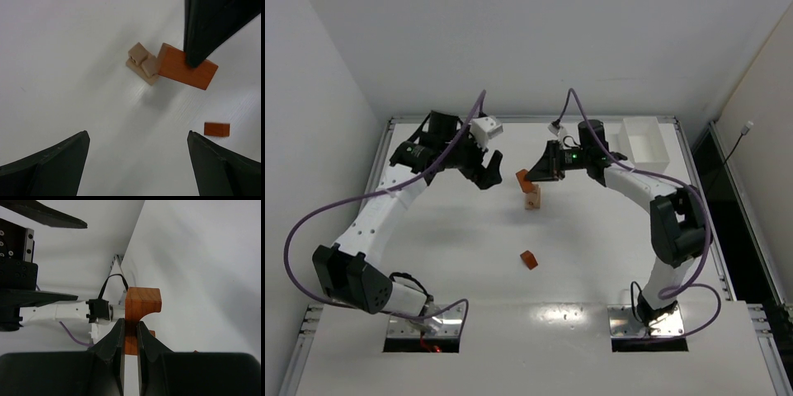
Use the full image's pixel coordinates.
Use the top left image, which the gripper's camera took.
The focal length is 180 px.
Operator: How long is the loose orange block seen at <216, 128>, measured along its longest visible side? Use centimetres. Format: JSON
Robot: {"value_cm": 5.6}
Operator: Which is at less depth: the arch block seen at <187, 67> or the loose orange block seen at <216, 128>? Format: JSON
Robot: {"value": "arch block"}
